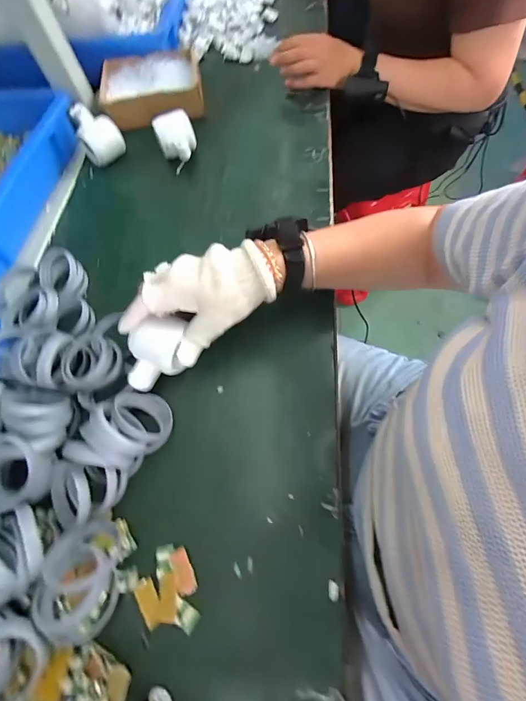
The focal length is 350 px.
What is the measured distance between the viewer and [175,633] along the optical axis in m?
0.31

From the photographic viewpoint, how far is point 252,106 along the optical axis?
0.58 metres

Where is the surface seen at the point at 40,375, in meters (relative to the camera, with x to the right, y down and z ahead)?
(-0.237, 0.022, 0.377)

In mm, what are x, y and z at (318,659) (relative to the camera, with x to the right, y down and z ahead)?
(42, 231, 296)

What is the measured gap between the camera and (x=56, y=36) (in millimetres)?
487

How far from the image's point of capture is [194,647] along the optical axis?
306mm

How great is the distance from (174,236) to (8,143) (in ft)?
1.21

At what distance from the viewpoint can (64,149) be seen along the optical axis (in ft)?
1.69

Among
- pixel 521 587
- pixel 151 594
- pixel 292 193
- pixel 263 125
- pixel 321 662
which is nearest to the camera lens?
pixel 521 587

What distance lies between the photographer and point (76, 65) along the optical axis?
52.0cm

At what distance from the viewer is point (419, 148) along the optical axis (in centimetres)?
73.7

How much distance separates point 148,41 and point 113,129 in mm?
216

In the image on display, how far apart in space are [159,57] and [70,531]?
2.434 feet

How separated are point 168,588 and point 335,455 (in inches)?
7.22

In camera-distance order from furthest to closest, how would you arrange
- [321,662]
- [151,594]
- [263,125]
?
[263,125]
[151,594]
[321,662]

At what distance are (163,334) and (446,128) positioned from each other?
762 millimetres

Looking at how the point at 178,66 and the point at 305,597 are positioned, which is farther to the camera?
the point at 178,66

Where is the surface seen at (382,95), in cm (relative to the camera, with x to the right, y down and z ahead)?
(20.4, -43.7, 54.4)

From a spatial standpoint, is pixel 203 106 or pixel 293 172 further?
pixel 203 106

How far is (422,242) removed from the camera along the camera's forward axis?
13.45 inches

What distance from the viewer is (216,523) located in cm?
34.0

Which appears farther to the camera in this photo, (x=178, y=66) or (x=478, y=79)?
(x=178, y=66)

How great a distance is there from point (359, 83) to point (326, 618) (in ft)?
2.35
